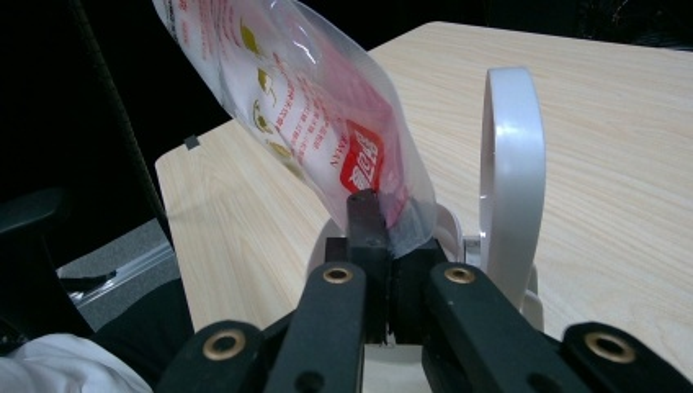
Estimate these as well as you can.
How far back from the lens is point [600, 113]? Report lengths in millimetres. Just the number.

362

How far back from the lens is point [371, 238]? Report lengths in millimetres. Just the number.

82

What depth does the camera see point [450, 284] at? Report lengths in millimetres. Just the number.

69

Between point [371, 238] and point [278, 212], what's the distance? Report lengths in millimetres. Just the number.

314

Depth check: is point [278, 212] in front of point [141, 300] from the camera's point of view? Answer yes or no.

yes

